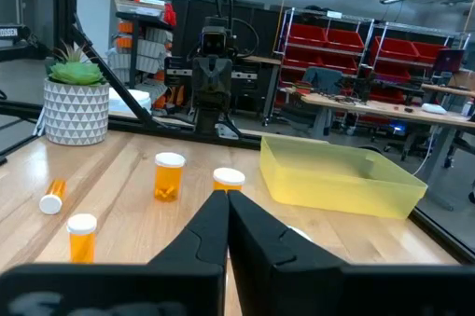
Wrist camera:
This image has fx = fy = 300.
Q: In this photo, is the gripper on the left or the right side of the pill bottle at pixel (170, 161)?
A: right
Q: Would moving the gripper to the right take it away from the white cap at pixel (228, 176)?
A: no
